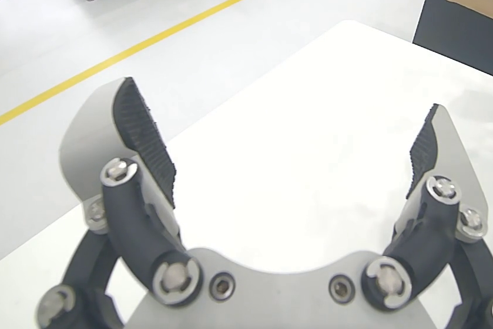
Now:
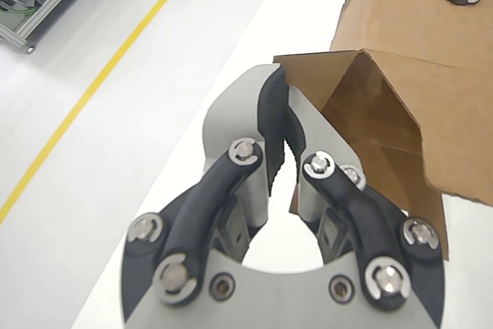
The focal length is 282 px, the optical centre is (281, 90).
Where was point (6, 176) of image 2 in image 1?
[15, 93]
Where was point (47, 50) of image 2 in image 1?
[106, 4]
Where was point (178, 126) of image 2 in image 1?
[191, 115]
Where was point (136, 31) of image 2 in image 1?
[189, 20]
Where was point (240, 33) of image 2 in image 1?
[281, 58]
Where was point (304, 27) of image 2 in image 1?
[358, 63]
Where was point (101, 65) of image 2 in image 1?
[146, 35]
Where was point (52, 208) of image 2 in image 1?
[42, 139]
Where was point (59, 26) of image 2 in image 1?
out of view
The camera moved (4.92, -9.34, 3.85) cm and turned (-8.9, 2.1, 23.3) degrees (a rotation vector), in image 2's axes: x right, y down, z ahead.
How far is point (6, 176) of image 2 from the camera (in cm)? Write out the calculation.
Match in image 1: (15, 93)
Lens distortion: too large to triangulate
Depth ~ 168.6 cm
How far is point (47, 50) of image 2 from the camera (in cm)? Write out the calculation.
Match in image 1: (106, 4)
Lens distortion: too large to triangulate
Depth ~ 228.4 cm
